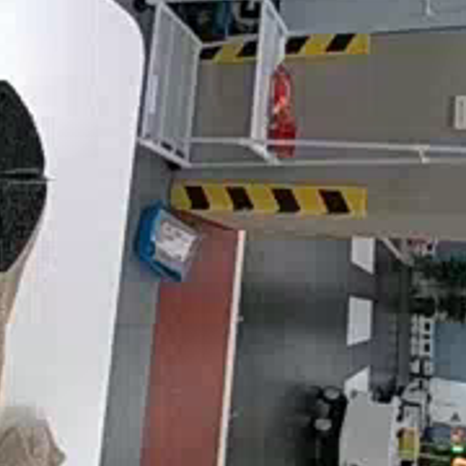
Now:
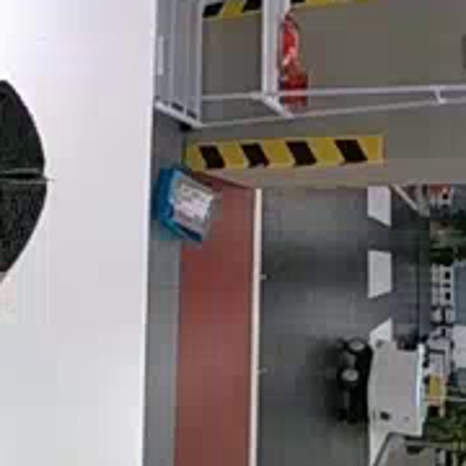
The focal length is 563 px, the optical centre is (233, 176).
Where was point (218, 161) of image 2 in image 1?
[203, 202]
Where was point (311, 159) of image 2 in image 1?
[295, 206]
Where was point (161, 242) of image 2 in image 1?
[140, 279]
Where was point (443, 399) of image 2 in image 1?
[417, 455]
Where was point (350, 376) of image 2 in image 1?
[323, 425]
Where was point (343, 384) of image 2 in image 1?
[315, 433]
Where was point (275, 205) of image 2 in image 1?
[258, 247]
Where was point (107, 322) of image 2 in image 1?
[69, 379]
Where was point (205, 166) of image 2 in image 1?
[190, 206]
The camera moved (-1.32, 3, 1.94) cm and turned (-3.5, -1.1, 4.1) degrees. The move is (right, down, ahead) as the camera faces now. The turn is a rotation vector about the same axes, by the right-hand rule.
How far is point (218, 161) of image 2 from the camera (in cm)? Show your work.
In image 1: (203, 202)
Lens distortion: small
Corrected for the turn = (203, 202) rotated by (3.5, 1.1, -4.1) degrees = (215, 169)
Parallax in y = 169 - 161 = 8 px, too small to triangulate
Estimated depth ~ 227.1 cm
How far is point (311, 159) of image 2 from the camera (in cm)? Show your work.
In image 1: (295, 206)
Lens distortion: small
Corrected for the turn = (295, 206) rotated by (3.5, 1.1, -4.1) degrees = (307, 167)
Parallax in y = 167 - 159 = 8 px, too small to triangulate
Estimated depth ~ 211.7 cm
